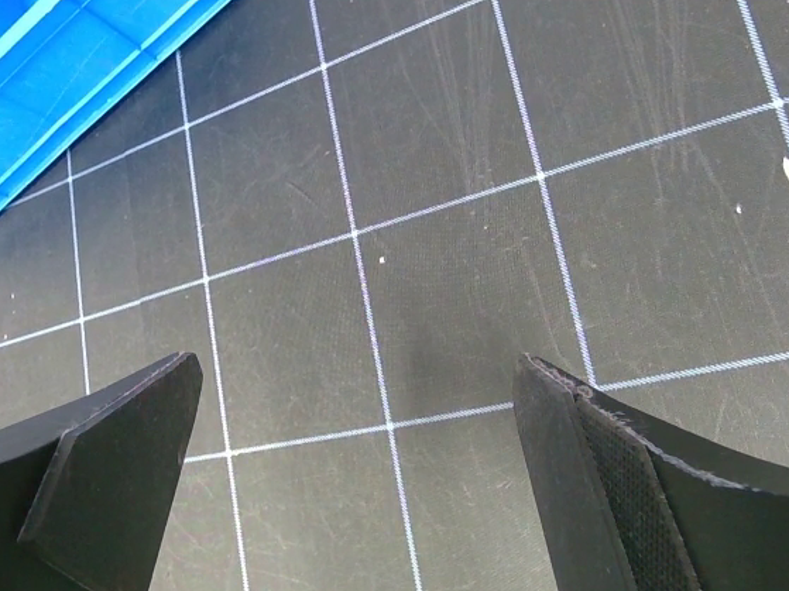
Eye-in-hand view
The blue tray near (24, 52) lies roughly 31.4 cm from the fingertips.
